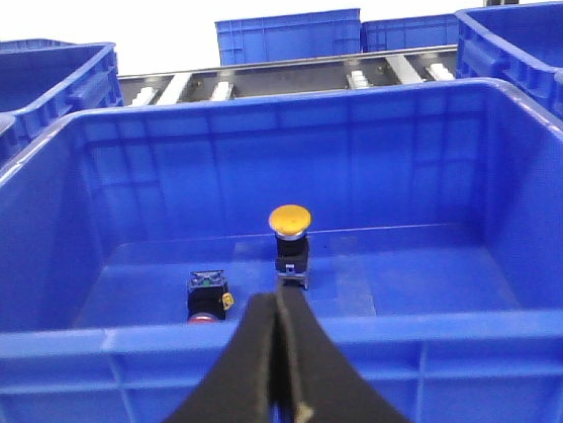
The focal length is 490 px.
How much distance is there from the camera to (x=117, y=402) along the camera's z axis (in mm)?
239

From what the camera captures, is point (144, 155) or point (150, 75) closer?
point (144, 155)

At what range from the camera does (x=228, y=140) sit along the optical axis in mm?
492

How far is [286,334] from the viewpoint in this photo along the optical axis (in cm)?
9.3

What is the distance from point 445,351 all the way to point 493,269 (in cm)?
28.2

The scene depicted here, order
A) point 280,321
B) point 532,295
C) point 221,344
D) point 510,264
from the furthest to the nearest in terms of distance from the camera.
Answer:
point 510,264 → point 532,295 → point 221,344 → point 280,321

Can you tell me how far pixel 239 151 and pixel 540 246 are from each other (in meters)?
0.280

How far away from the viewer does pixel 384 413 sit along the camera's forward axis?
2.75 inches

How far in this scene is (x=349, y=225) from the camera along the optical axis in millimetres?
539

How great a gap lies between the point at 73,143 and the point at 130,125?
0.186ft

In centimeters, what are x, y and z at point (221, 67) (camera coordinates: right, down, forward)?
(-13.4, -32.4, 110.1)

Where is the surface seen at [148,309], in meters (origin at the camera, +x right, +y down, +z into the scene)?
(-0.125, 0.091, 0.467)

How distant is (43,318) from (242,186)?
8.64 inches

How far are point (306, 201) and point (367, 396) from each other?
1.490 feet

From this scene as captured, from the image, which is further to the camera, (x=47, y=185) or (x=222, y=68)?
(x=222, y=68)

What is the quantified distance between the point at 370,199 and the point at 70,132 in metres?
0.308

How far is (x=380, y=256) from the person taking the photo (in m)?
0.500

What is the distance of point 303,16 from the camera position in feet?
4.442

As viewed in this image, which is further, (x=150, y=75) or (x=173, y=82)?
(x=150, y=75)

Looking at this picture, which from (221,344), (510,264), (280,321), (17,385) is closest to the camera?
(280,321)

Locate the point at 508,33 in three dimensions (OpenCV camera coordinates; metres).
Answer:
(0.332, -0.259, 0.726)

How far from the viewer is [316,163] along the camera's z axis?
50.2 centimetres

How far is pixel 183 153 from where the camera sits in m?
0.501
